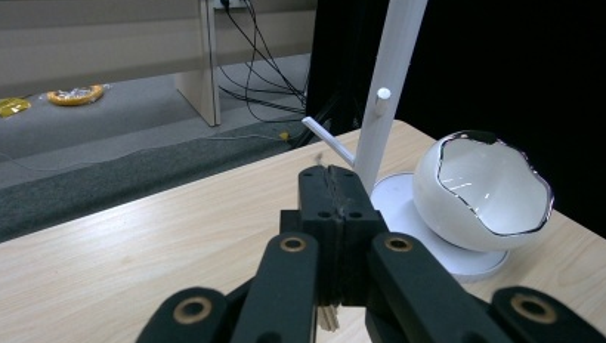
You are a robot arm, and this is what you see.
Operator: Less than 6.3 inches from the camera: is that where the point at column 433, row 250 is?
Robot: nope
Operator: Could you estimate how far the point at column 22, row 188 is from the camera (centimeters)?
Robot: 127.5 centimeters
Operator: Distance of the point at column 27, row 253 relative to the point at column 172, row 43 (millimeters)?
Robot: 1286 millimeters
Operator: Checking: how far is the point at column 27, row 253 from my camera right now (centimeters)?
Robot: 31.2 centimeters
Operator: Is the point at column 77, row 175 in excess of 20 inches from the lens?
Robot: yep
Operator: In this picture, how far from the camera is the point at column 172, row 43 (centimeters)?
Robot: 138.4 centimeters
